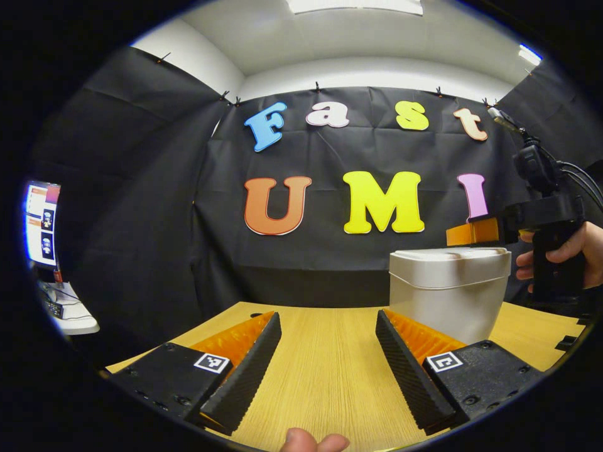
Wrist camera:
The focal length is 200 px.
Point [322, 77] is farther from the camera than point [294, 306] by 6.1 in.
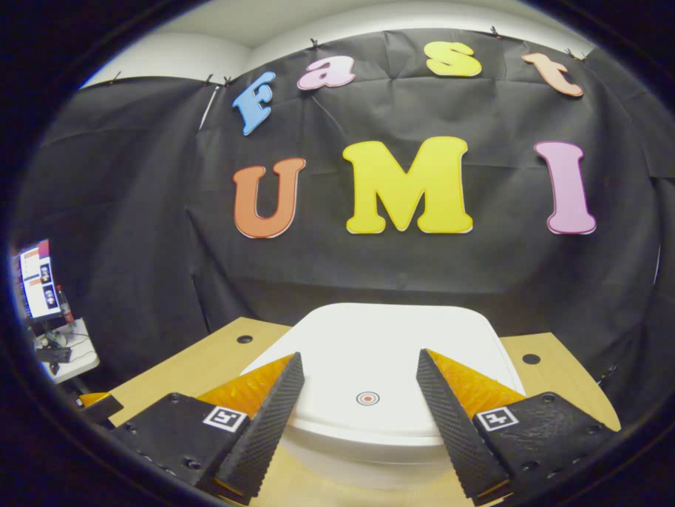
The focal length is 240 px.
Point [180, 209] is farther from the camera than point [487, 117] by 16.9 in.
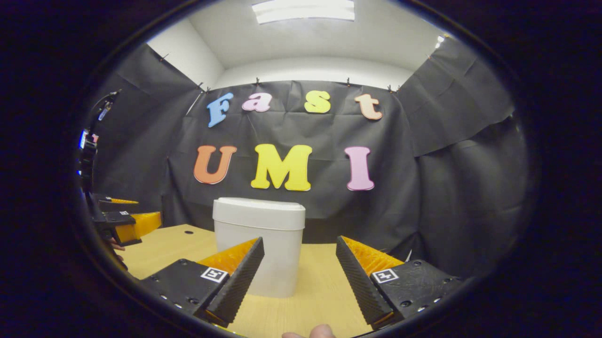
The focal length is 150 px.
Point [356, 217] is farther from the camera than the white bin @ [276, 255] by 21.4 in.
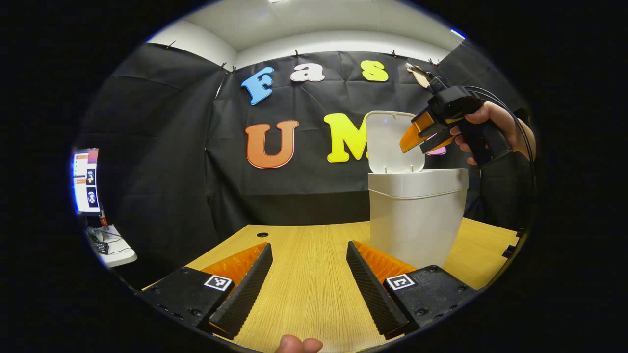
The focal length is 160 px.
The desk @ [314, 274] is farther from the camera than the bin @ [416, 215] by 4.7 in.
